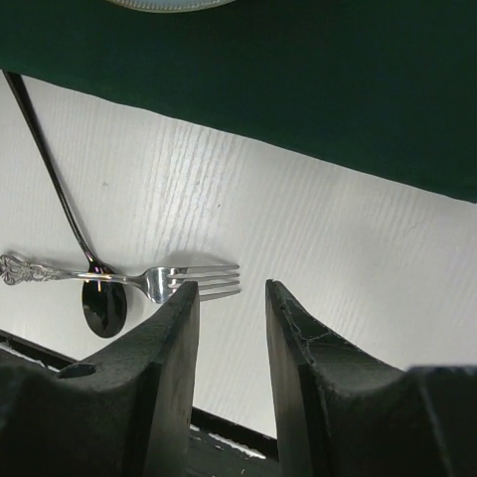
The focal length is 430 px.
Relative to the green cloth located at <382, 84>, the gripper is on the left.
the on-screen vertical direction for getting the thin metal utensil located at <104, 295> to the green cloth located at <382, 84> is up
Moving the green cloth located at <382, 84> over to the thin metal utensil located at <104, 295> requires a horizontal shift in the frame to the left.
